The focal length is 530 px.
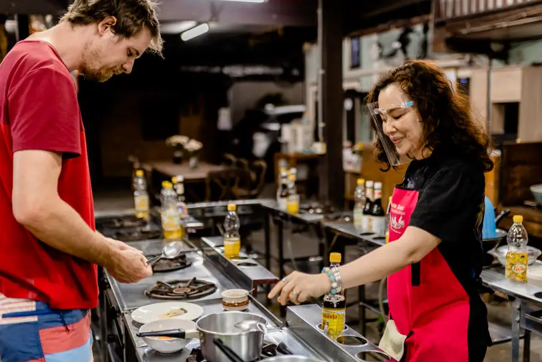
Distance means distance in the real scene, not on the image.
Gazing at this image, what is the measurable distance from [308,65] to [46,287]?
39.2 feet

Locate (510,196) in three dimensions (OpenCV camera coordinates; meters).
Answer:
(2.34, 0.15, 5.18)

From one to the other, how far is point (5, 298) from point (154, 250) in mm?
1905

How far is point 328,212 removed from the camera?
4722mm

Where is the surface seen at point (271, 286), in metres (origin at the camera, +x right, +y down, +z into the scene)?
(0.00, 0.98, 4.92)

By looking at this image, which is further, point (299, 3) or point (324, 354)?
point (299, 3)

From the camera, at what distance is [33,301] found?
4.58ft

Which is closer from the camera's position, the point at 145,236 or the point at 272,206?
the point at 145,236

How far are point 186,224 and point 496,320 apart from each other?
2.74 meters

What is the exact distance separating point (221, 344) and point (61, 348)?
45 cm

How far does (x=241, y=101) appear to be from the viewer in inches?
599

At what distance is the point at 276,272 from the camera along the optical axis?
577cm

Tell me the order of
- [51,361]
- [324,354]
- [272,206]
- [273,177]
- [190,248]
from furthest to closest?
1. [273,177]
2. [272,206]
3. [190,248]
4. [324,354]
5. [51,361]

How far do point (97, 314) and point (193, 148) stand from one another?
5.40 metres

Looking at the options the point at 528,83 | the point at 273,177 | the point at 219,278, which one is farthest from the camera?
the point at 273,177

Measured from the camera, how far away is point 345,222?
14.1 ft

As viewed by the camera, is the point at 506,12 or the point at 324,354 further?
the point at 506,12

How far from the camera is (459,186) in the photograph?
5.14 feet

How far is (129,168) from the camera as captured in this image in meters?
15.7

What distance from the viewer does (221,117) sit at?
15064 millimetres

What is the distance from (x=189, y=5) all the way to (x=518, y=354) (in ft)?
14.8

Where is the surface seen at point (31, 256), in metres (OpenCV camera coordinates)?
(-0.63, 0.20, 1.38)

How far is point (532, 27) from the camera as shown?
5382 mm
